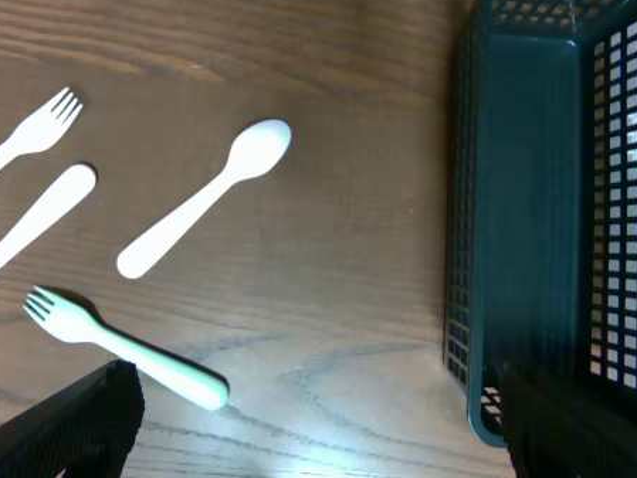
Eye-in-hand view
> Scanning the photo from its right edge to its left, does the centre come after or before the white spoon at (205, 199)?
Before
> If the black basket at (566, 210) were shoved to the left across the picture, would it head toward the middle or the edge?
The middle
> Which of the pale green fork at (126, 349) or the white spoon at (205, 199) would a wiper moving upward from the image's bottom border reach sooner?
The pale green fork
